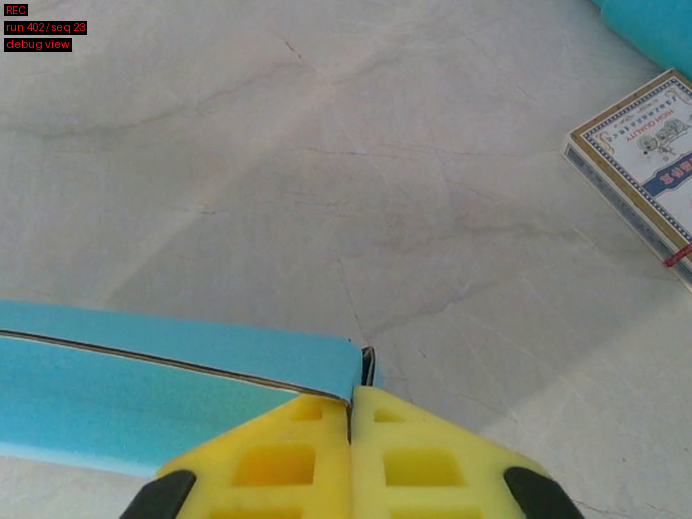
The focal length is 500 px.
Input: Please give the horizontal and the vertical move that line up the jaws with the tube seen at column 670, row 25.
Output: right 150 mm / up 56 mm
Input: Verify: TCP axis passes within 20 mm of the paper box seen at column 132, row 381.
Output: no
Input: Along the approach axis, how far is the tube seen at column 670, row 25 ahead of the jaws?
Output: 178 mm
